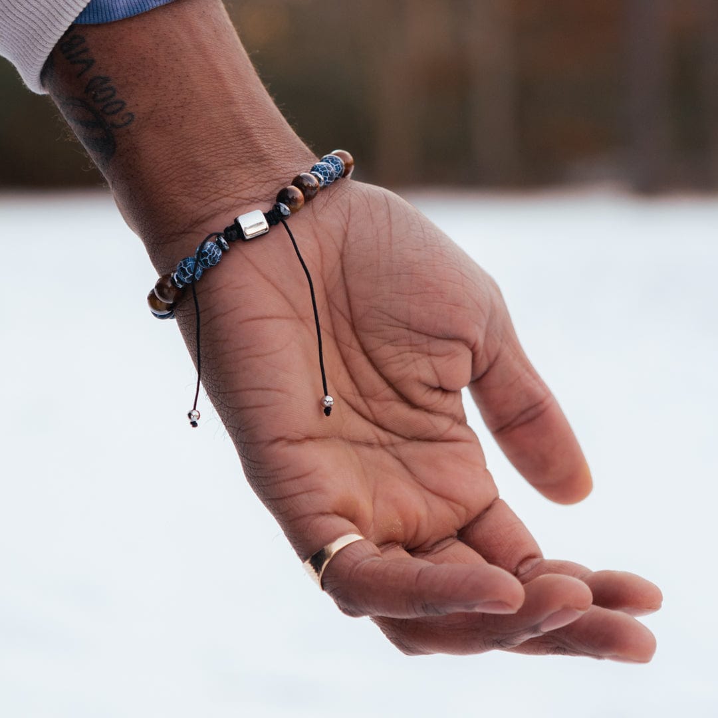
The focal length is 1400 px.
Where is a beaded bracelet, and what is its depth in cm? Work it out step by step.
Position in the image: (246, 233)
Endpoints: (188, 416), (337, 149)
Apparent size = √((337 − 188)² + (416 − 149)²) = 306 px
Physical size ≈ 10.1 cm
Depth = focal length × physical size / apparent size = 1400 × 10.1 / 306 = 46.2 cm
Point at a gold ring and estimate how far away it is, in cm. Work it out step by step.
Position in the image: (328, 556)
Endpoints: (308, 574), (358, 533)
Apparent size = √((358 − 308)² + (574 − 533)²) = 65 px
Physical size ≈ 1.9 cm
Depth = focal length × physical size / apparent size = 1400 × 1.9 / 65 = 40.9 cm
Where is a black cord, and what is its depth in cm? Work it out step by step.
Position in the image: (315, 312)
Endpoints: (282, 219), (331, 411)
Apparent size = √((331 − 282)² + (411 − 219)²) = 198 px
Physical size ≈ 6.3 cm
Depth = focal length × physical size / apparent size = 1400 × 6.3 / 198 = 44.5 cm
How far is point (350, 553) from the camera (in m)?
0.409
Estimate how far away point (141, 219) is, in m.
0.476
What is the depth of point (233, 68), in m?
0.484
